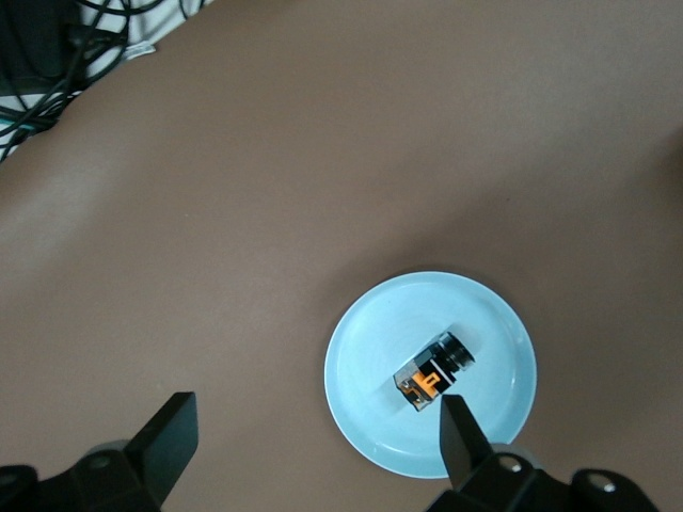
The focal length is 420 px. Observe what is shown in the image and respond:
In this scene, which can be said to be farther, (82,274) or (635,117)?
(82,274)

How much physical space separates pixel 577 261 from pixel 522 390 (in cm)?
12.6

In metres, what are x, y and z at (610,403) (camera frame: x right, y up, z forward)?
(0.243, -0.131, 0.374)

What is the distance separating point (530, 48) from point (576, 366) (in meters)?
0.289

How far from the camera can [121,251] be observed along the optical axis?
1.268ft

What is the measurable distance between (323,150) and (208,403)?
10.22 inches

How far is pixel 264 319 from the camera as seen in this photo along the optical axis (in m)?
0.384

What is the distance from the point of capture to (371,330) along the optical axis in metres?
0.374

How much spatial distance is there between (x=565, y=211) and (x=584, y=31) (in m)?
0.159

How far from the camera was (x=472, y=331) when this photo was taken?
14.60 inches

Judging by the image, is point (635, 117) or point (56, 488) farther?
point (635, 117)

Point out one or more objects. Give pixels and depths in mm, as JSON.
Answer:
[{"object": "switch", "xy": [432, 377], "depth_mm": 344}]

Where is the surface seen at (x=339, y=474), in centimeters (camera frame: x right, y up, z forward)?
(-0.5, -20.1, 38.8)

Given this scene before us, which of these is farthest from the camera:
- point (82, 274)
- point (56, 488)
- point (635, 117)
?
point (82, 274)

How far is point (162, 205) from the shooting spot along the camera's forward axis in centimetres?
38.3

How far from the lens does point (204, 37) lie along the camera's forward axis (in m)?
0.375

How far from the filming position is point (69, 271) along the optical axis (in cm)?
38.9

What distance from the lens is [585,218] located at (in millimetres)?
368
